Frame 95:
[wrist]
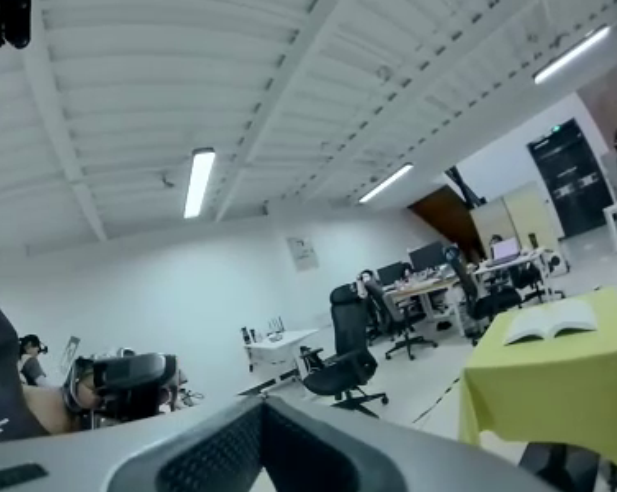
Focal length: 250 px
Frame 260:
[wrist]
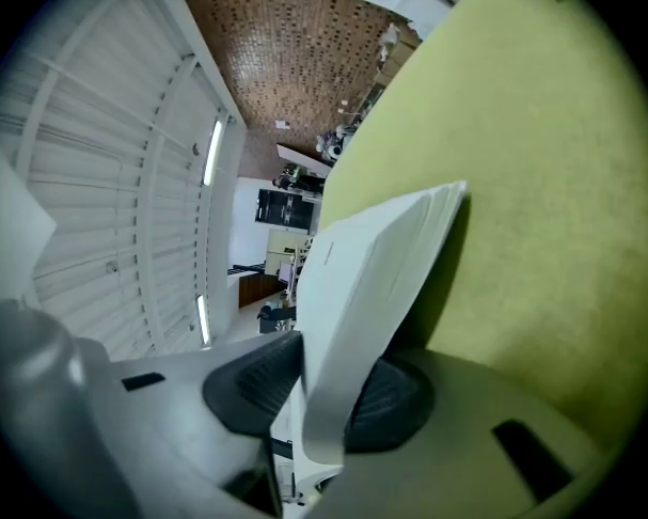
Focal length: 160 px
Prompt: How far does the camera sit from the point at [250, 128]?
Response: 3.23 m

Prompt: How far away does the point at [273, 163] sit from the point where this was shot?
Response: 5.70 m

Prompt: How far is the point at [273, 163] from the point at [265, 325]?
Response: 5.81 m

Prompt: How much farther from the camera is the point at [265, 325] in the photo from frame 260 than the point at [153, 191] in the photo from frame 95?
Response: 0.48 m

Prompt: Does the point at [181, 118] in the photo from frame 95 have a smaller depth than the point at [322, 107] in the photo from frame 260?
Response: yes

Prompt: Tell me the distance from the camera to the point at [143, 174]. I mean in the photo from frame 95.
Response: 2.39 m

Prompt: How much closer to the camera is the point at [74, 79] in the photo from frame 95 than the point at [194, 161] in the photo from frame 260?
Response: 1.18 m

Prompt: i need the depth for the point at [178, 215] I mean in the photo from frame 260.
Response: 2.25 m

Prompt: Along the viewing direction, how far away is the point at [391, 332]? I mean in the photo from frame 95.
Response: 3.16 m

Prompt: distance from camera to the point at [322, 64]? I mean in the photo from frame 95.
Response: 2.05 m

